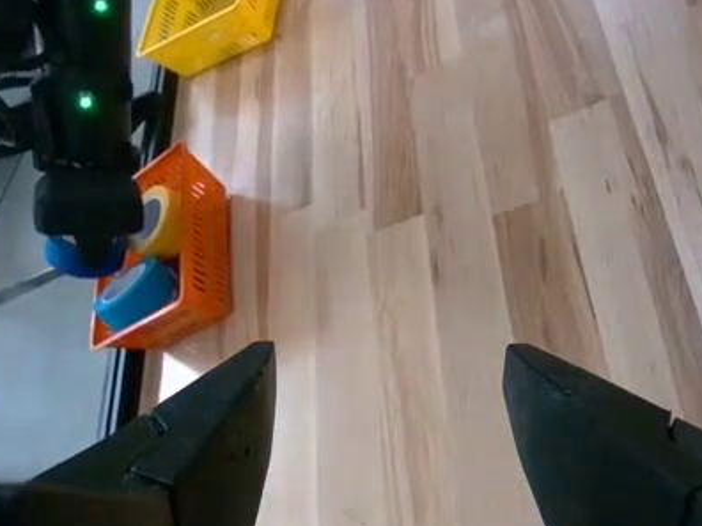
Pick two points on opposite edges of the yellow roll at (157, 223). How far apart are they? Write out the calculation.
True span ≈ 5.6 cm
Edges: (153, 255), (162, 186)
Span in pixels = sqrt((162 - 153)^2 + (255 - 186)^2) = 70 px
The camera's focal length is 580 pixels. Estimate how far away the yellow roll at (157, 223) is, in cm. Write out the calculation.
Depth = focal length * true span / span in pixels = 580 * 5.6 / 70 = 46.4 cm
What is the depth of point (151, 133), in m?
0.600
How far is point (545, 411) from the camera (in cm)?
9.3
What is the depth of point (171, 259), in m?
0.462
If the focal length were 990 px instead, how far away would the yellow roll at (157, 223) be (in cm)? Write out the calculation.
Depth = focal length * true span / span in pixels = 990 * 5.6 / 70 = 79.2 cm
